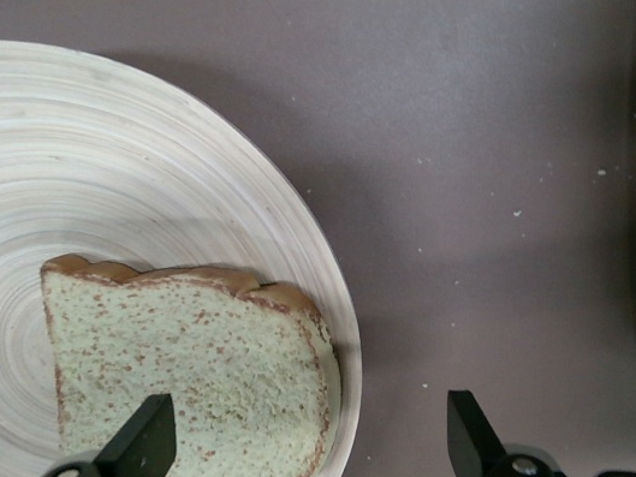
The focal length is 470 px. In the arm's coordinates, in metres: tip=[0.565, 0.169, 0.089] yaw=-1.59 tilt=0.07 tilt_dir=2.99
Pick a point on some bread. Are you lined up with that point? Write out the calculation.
Bread: at (238, 349)
Spot straight below the gripper: (316, 354)
Gap right in the picture ~ -0.036 m
Gap up in the picture ~ -0.002 m
Picture right, in the arm's axes = (cos(yaw), sin(yaw)) = (cos(-1.59), sin(-1.59)) = (-0.019, -1.000)
Picture up, in the arm's axes = (-sin(yaw), cos(yaw)) = (1.000, -0.019)
Move = gap right * picture right + gap up * picture up = -0.036 * (-0.019, -1.000) + (-0.002) * (1.000, -0.019) = (-0.001, 0.036) m
New position = tip + move = (0.565, 0.169) + (-0.001, 0.036) = (0.564, 0.205) m
Length of the move = sqrt((-0.001)**2 + 0.036**2) = 0.036 m
Lined up (within 0.02 m)? 0.036 >= 0.02, so no
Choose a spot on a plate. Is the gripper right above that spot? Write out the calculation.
Plate: at (89, 157)
Spot straight below the gripper: (316, 354)
Gap right in the picture ~ -0.105 m
Gap up in the picture ~ 0.084 m
Picture right, in the arm's axes = (cos(yaw), sin(yaw)) = (cos(-1.59), sin(-1.59)) = (-0.019, -1.000)
Picture up, in the arm's axes = (-sin(yaw), cos(yaw)) = (1.000, -0.019)
Move = gap right * picture right + gap up * picture up = -0.105 * (-0.019, -1.000) + 0.084 * (1.000, -0.019) = (0.086, 0.103) m
New position = tip + move = (0.565, 0.169) + (0.086, 0.103) = (0.651, 0.272) m
Length of the move = sqrt(0.086**2 + 0.103**2) = 0.134 m
Lined up (within 0.02 m)? 0.134 >= 0.02, so no
